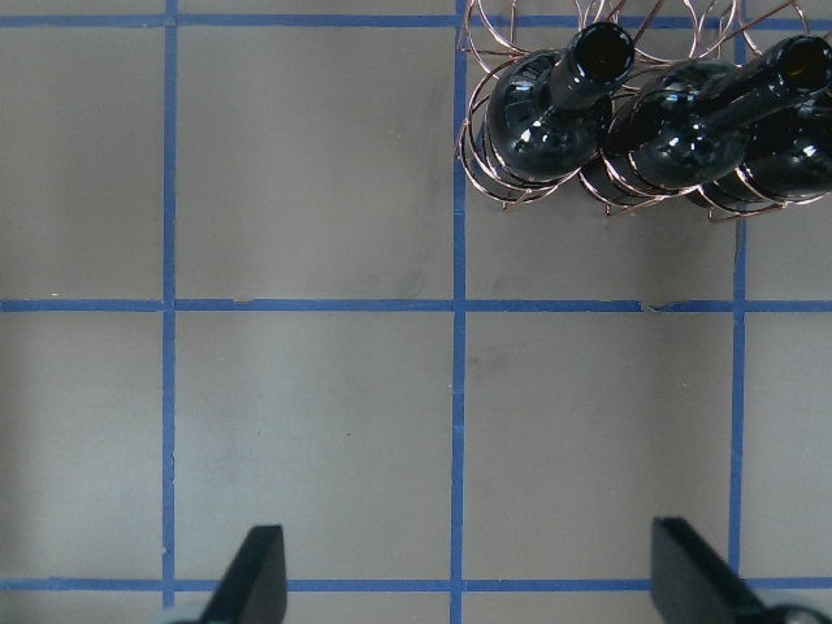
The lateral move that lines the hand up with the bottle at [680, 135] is 13.4 centimeters to the right.
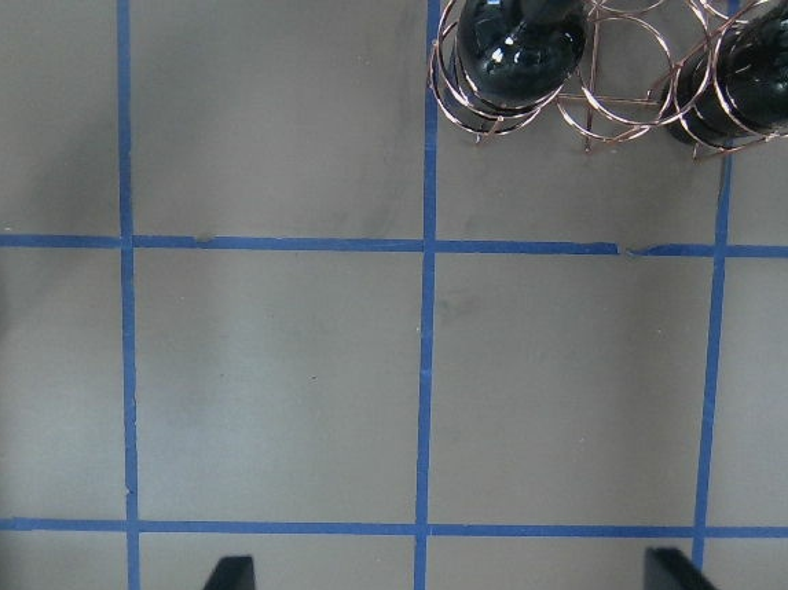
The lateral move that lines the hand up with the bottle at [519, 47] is 5.0 centimeters to the right.
